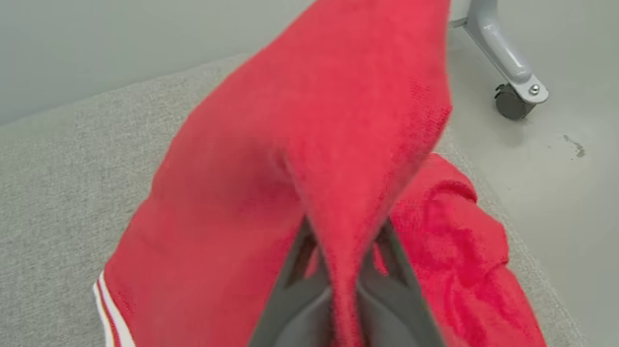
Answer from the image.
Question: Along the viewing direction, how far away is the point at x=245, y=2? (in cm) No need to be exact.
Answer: ~65 centimetres.

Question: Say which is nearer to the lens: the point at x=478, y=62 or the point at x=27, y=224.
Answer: The point at x=27, y=224.

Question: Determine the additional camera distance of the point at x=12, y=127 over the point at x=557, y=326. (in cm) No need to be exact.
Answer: ~11 centimetres.

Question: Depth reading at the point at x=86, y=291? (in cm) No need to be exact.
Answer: ~28 centimetres.

